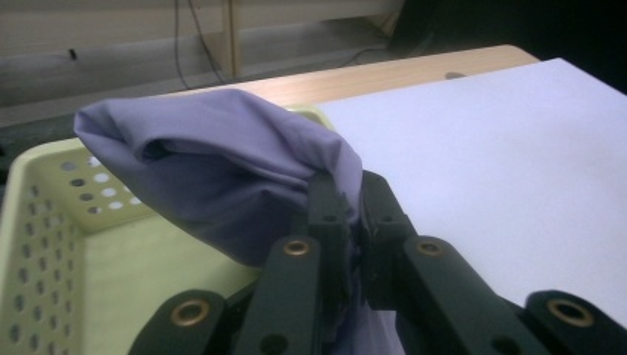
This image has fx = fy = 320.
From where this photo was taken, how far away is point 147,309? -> From where the picture was taken, point 147,309 is about 0.227 m away.
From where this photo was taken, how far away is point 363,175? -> From where the picture was taken, point 363,175 is about 0.108 m away.
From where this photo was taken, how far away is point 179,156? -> From where the picture was taken, point 179,156 is about 0.109 m away.
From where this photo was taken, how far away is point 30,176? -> From where the picture was taken, point 30,176 is about 0.196 m away.
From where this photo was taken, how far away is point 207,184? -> From where the picture was taken, point 207,184 is about 0.117 m away.
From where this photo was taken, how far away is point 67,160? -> From where the picture was taken, point 67,160 is about 0.212 m away.
